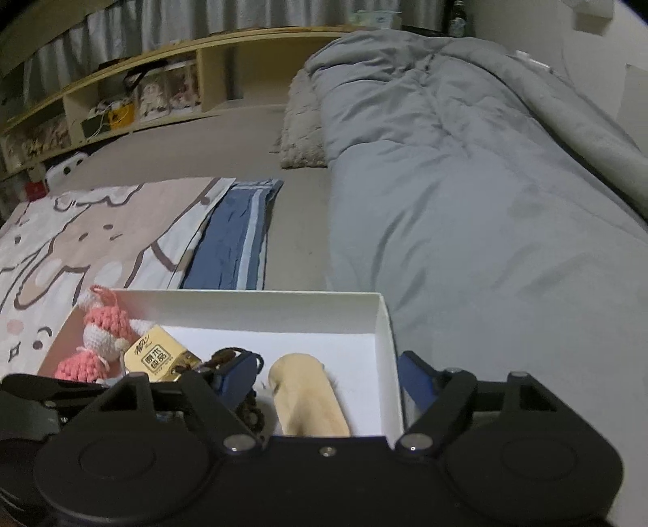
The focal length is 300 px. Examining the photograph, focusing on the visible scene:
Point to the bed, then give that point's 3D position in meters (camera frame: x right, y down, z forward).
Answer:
(299, 211), at (-0.051, -0.115, 0.480)

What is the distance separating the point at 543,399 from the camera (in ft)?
0.222

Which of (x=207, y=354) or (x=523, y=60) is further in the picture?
(x=523, y=60)

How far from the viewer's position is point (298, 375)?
8.42 inches

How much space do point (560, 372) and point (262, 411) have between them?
19.9 cm

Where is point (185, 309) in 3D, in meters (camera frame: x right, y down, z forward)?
(-0.137, 0.026, 0.259)

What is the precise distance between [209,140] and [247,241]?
0.531 meters

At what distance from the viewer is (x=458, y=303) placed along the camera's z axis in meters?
0.180

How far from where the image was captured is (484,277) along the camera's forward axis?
0.174 meters

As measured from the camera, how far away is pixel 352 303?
0.250m

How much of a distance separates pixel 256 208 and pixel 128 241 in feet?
0.692

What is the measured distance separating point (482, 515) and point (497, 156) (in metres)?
0.326

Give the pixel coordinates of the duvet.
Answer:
(465, 182)

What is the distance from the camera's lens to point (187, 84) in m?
0.848

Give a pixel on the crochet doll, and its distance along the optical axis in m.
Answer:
(101, 340), 0.211 m

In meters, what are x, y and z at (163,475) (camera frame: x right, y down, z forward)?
(-0.031, 0.035, 0.041)

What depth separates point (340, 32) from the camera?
70.0 cm

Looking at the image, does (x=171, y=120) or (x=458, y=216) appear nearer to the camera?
(x=458, y=216)

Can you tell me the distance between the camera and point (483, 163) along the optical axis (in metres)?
0.261

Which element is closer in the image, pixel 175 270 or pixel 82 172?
pixel 175 270
